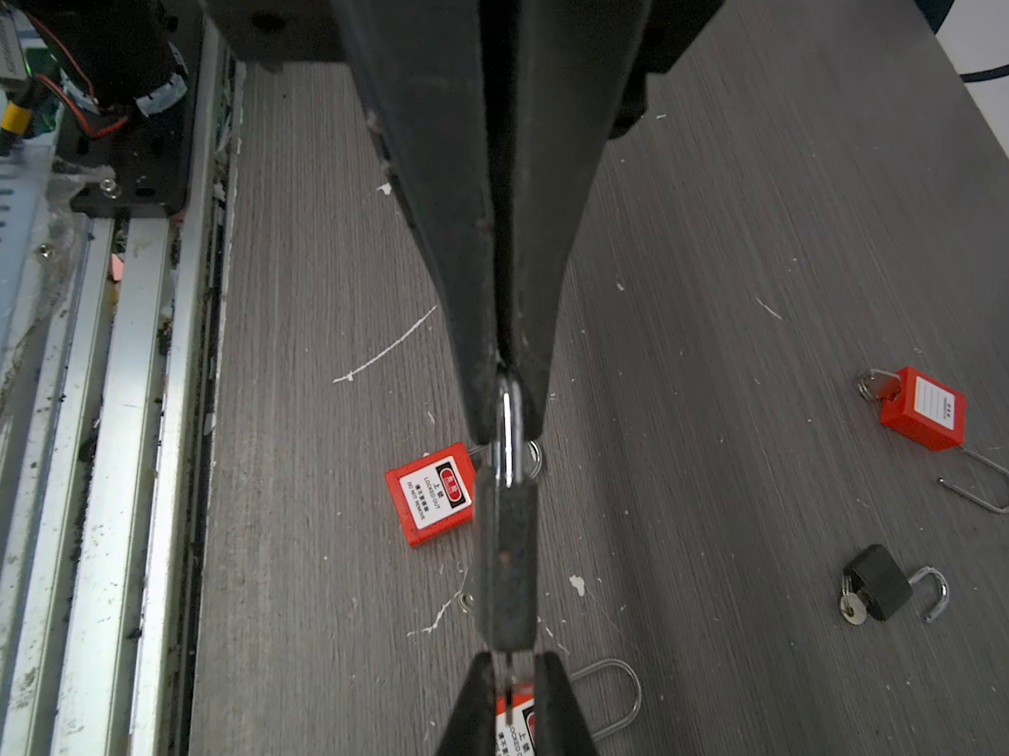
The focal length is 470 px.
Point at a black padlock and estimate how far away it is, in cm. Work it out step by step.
Location: (873, 578)
Edges: (843, 612), (898, 565)
Size in pixels = √((898 - 843)² + (612 - 565)²) = 72 px
Actual size ≈ 4.5 cm
Depth = focal length × actual size / size in pixels = 470 × 4.5 / 72 = 29.4 cm
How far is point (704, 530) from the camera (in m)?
0.285
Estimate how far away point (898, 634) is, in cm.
28.3
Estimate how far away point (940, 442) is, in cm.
32.2
